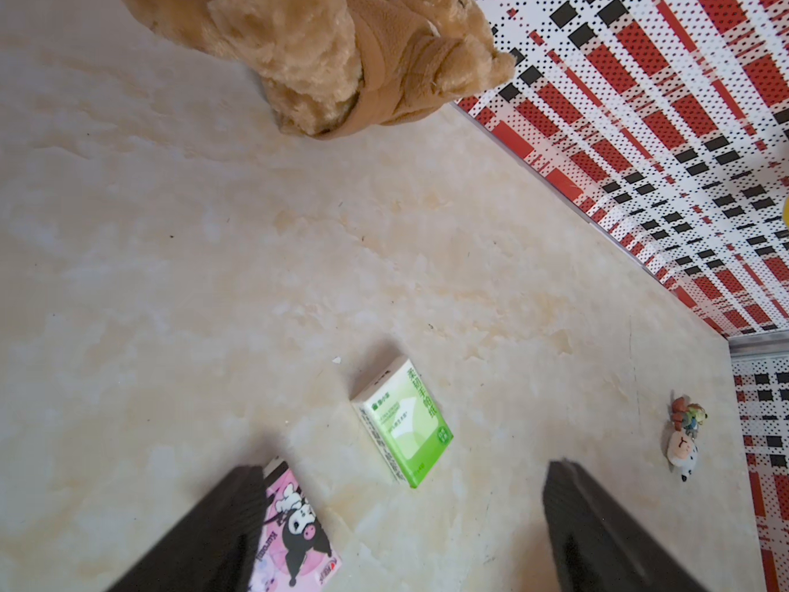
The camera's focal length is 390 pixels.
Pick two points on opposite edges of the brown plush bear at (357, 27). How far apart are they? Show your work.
Real size ≈ 27.3 cm
Endpoints: (149, 27), (489, 27)
Apparent size = 489 - 149 = 340 px
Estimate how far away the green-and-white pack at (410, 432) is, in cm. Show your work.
Real size ≈ 7.5 cm
Endpoints: (378, 376), (431, 467)
Apparent size = sqrt((431 - 378)^2 + (467 - 376)^2) = 105 px
Distance from the camera = focal length * real size / apparent size = 390 * 7.5 / 105 = 27.9 cm
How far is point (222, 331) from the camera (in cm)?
26.5
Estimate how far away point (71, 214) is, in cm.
23.5
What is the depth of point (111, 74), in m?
0.270
